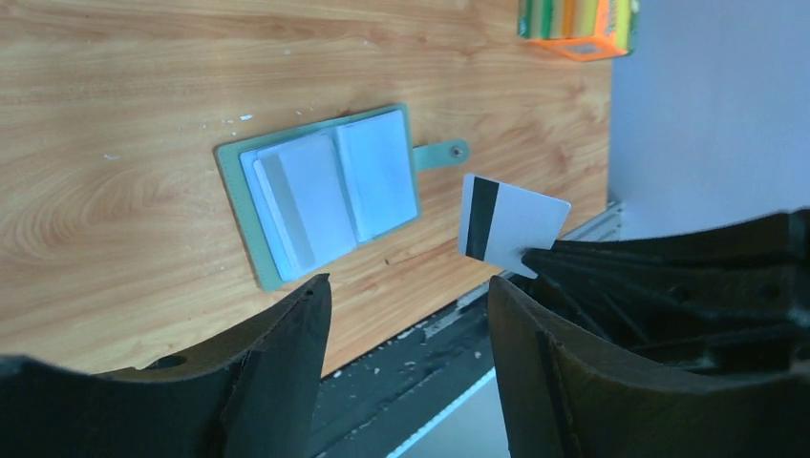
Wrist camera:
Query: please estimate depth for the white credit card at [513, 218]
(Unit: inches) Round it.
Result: around 9 in
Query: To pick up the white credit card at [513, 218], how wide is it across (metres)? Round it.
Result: around 0.05 m
